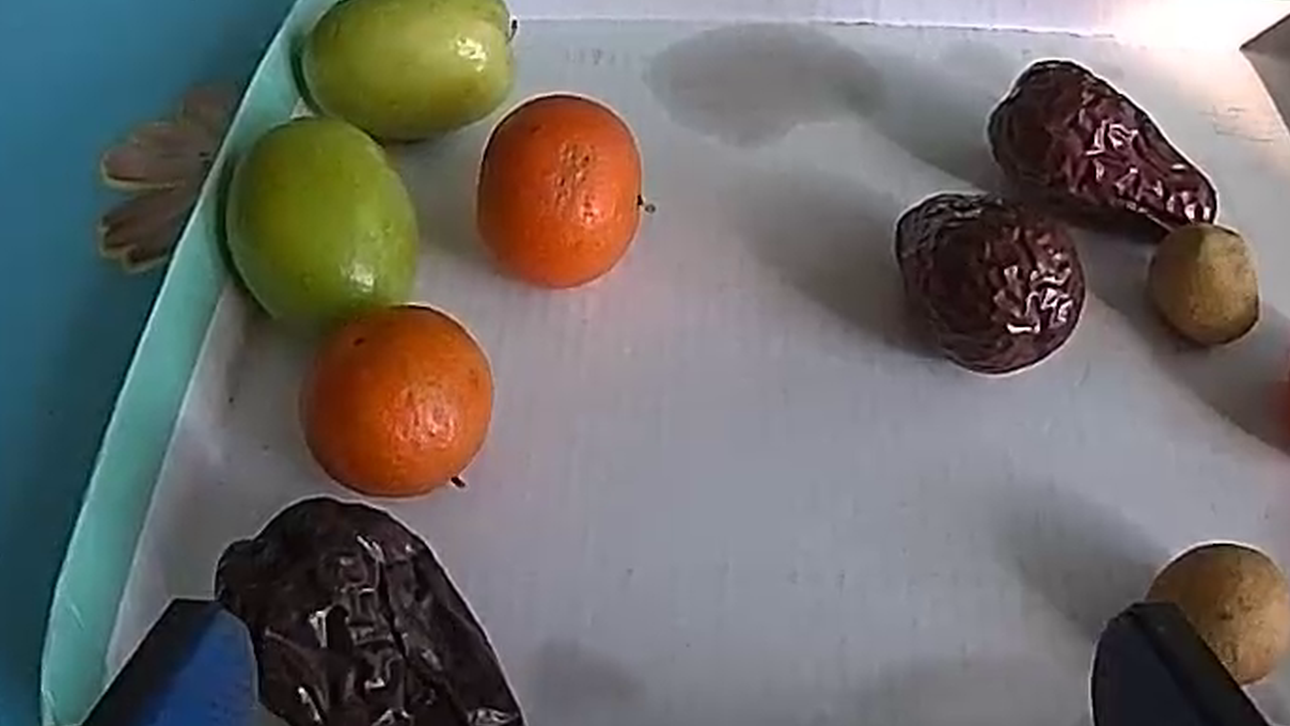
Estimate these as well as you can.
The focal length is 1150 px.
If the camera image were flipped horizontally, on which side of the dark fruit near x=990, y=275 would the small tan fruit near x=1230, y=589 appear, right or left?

Left

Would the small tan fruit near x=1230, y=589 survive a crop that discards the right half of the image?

No

